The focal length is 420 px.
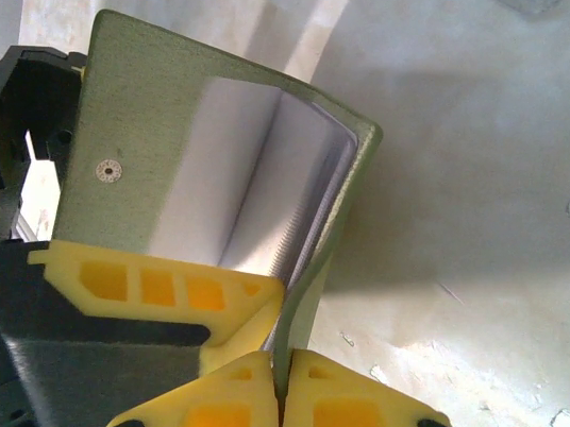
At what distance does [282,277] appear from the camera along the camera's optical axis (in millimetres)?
121

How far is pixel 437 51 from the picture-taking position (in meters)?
0.134

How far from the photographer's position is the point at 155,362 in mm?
81

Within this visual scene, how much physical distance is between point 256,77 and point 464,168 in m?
0.072

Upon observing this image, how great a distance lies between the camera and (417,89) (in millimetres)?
138

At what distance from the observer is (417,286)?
0.448 feet

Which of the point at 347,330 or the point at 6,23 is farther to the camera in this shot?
the point at 6,23

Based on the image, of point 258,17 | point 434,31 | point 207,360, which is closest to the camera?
point 207,360

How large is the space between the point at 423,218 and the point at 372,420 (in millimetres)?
82

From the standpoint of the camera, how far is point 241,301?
0.335ft

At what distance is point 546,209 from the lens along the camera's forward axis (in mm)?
112

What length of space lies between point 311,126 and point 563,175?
68 millimetres

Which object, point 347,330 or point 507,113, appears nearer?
point 507,113

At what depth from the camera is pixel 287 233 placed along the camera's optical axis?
4.90 inches

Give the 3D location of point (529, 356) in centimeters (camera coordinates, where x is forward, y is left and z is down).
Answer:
(11.4, -6.6, 3.9)

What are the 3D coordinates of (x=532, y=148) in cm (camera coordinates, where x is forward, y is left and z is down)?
(11.5, -6.7, -1.8)

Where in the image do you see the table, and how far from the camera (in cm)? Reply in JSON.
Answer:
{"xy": [465, 171], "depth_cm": 12.7}
